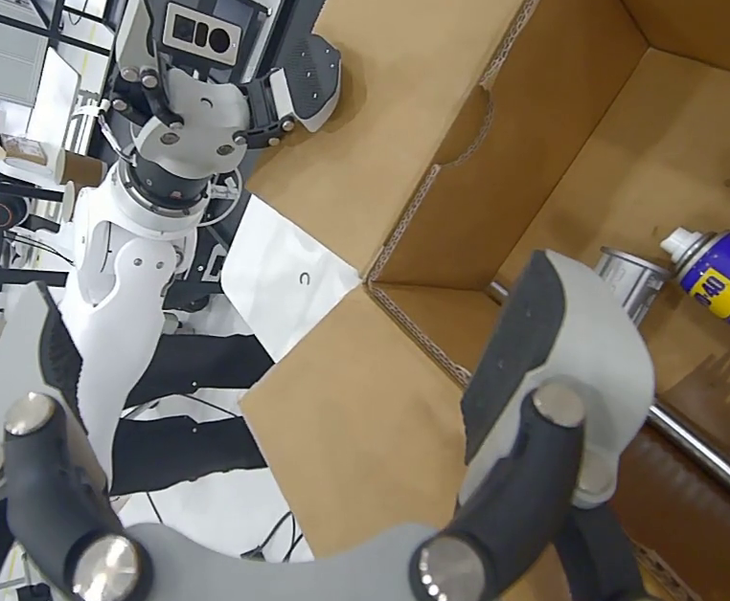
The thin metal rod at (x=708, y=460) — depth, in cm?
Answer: 31.2 cm or so.
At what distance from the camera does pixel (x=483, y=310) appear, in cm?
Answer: Close to 36.9 cm.
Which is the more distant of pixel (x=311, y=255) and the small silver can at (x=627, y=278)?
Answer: Pixel (x=311, y=255) is further.
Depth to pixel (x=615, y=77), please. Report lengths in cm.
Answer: Around 33.0 cm.
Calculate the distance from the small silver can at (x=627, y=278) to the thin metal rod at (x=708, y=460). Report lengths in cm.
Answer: Best guess: 11.7 cm.
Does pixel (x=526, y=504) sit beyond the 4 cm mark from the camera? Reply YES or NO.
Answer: YES.
